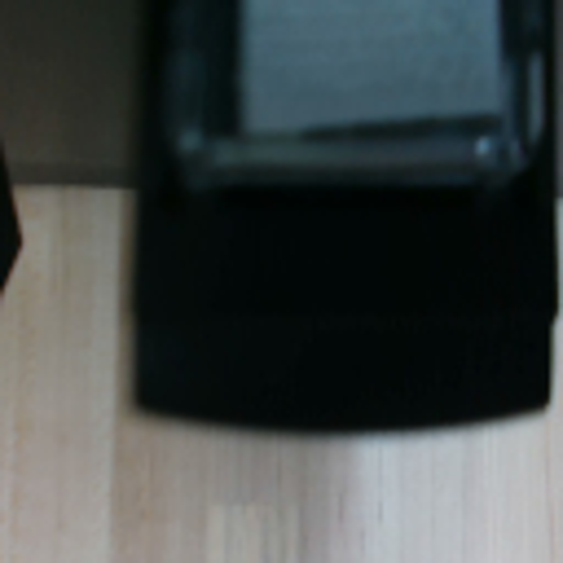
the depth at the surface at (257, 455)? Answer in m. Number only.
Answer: 0.19
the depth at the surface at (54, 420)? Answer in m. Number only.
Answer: 0.19
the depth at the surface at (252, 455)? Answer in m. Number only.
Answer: 0.19
